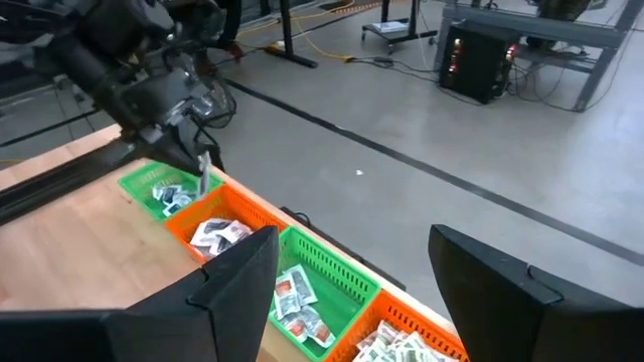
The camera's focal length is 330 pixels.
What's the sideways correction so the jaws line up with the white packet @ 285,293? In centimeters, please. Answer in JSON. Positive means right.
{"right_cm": -6.7}
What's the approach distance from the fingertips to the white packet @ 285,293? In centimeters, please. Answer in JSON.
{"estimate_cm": 25.1}
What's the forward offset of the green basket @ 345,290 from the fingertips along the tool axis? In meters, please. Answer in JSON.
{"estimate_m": 0.250}
